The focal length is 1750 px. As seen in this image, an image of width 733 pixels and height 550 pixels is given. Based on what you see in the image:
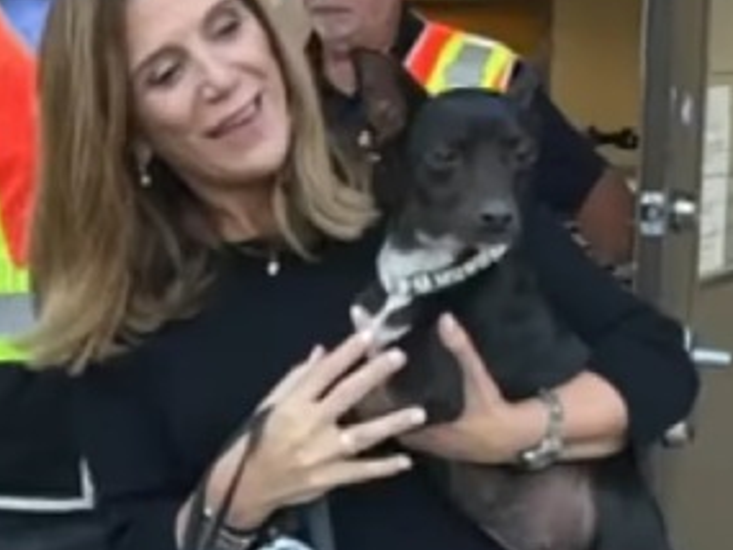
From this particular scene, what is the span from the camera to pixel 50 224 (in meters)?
1.41

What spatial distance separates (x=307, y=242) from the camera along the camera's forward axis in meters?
1.38

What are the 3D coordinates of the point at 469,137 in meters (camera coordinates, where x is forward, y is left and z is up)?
(1.40, -0.08, 0.11)

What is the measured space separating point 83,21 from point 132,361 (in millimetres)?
273

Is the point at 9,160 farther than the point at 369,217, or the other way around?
the point at 9,160

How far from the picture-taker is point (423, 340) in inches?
53.3

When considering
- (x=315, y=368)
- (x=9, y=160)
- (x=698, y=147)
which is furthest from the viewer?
(x=698, y=147)

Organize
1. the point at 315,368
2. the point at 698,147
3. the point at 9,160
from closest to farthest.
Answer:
the point at 315,368 → the point at 9,160 → the point at 698,147

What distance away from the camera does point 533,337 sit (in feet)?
4.54

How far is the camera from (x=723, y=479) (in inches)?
109

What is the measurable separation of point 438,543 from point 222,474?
182 mm

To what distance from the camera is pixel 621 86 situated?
24.2 feet

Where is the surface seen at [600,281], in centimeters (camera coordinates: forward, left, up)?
(146, -19, -1)

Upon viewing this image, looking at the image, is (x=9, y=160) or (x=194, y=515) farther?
(x=9, y=160)

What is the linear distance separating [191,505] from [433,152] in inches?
13.3

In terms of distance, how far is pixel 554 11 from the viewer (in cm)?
755

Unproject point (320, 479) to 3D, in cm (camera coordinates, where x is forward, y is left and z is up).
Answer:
(128, 3, -15)

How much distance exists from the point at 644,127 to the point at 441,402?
1175 millimetres

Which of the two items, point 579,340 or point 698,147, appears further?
point 698,147

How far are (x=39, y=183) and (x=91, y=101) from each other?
3.8 inches

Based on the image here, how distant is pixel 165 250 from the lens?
140cm

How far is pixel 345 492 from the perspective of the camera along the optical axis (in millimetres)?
1355

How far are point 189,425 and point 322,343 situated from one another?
5.3 inches
